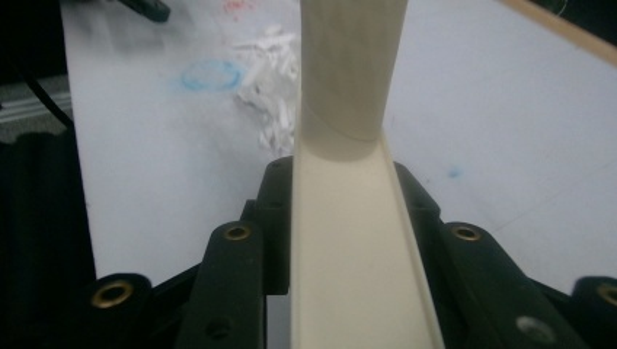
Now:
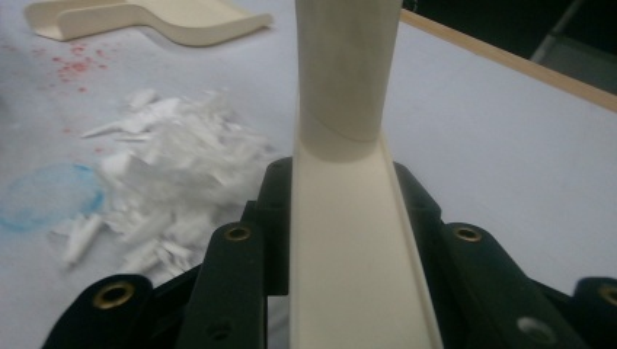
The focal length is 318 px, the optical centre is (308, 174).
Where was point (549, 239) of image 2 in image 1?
[560, 195]
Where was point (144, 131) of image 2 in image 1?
[269, 50]
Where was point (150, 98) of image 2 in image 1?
[278, 30]
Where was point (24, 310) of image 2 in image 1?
[189, 125]
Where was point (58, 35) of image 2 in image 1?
out of view
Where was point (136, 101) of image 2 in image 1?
[268, 30]
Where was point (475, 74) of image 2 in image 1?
[563, 65]
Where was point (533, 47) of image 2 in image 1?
out of view
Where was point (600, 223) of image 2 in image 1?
out of view
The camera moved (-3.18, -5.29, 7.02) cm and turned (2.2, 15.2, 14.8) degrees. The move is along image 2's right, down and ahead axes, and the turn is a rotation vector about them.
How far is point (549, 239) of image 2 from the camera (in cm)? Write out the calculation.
Same point in image 1: (560, 195)
Lens distortion: small
With the camera's turn undone = (560, 195) rotated by (-2.2, -15.2, -14.8) degrees = (444, 158)
Parallax in x = 444 − 549 = -105 px
Pixels from centre = 444 − 308 = 136 px
Depth = (focal length × move right − pixels from centre × move ahead) / parallax = (318 × (-3.18) − 136 × 7.02) / (-105) = (-1011.24 − 954.72) / (-105) = -1965.96 / (-105) = 18.7 cm
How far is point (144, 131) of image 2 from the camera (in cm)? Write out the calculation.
Same point in image 1: (269, 50)
Lens distortion: small
With the camera's turn undone = (269, 50) rotated by (-2.2, -15.2, -14.8) degrees = (148, 80)
Parallax in y = 80 − 131 = -51 px
Pixels from centre = 80 − 174 = -94 px
Depth = (focal length × move down − pixels from centre × move ahead) / parallax = (318 × (-5.29) − (-94) × 7.02) / (-51) = (-1682.22 − (-659.88)) / (-51) = -1022.34 / (-51) = 20.0 cm
